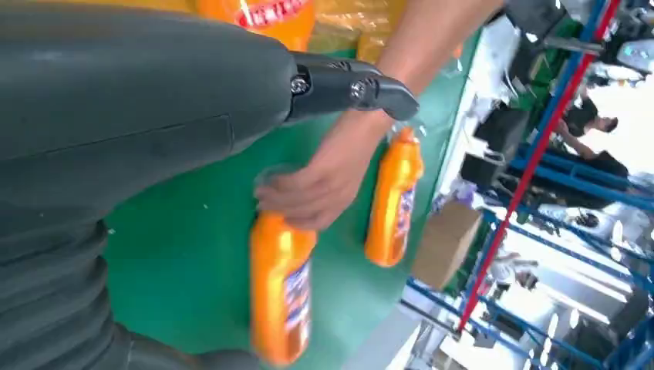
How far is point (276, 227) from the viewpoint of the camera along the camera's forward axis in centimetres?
34.5

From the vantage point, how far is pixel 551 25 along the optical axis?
0.69 meters

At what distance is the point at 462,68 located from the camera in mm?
669

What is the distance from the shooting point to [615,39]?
7.389 ft

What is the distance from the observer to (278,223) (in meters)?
0.34

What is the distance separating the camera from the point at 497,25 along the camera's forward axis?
28.03 inches
